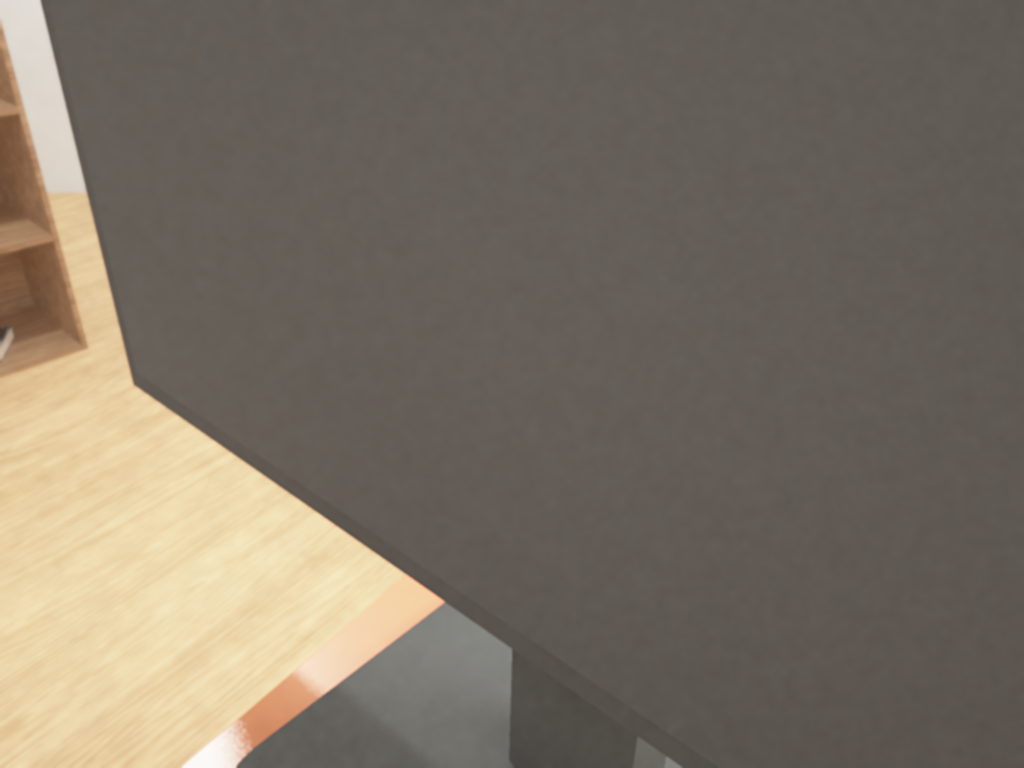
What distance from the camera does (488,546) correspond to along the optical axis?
0.923ft

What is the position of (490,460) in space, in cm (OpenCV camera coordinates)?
(-0.7, 2.3, 26.3)

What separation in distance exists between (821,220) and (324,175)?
0.157 metres

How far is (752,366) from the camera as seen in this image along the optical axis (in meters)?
0.188

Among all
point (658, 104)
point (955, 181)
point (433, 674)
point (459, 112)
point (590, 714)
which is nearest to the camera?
point (955, 181)

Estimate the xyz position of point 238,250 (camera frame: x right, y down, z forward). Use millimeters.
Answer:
(-100, -49, 316)

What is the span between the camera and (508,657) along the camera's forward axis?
0.393 m

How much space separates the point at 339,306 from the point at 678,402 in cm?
13.0

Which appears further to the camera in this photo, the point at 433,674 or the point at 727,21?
the point at 433,674

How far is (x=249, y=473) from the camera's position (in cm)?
162.3

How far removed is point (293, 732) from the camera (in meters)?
0.357

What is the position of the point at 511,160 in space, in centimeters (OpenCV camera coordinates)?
(0.0, -5.5, 21.1)

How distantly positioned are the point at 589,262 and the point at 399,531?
0.491 feet

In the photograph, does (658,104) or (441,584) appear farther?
(441,584)

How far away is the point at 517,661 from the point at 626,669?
68 millimetres

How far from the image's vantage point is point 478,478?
0.271m

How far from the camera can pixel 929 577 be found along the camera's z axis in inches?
7.03

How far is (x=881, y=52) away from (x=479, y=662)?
0.314m

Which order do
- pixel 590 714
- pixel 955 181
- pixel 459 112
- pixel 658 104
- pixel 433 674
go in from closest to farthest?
pixel 955 181 < pixel 658 104 < pixel 459 112 < pixel 590 714 < pixel 433 674

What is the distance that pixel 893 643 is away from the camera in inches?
7.51

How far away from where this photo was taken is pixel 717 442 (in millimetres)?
202

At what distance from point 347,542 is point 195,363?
3.705 feet

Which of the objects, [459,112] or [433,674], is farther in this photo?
[433,674]
